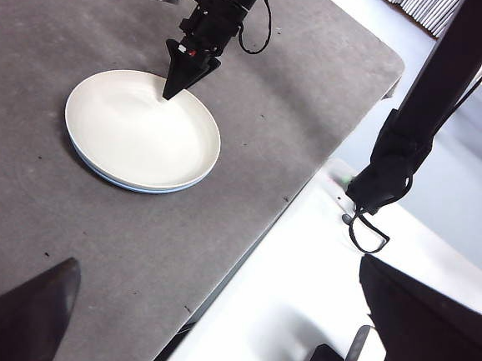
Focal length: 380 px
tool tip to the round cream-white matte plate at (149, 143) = 41.3 centimeters
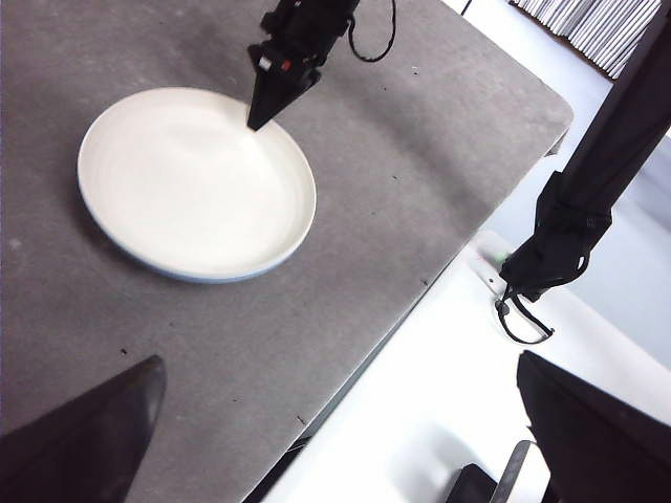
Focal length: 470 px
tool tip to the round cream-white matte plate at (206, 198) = 40.0 centimeters
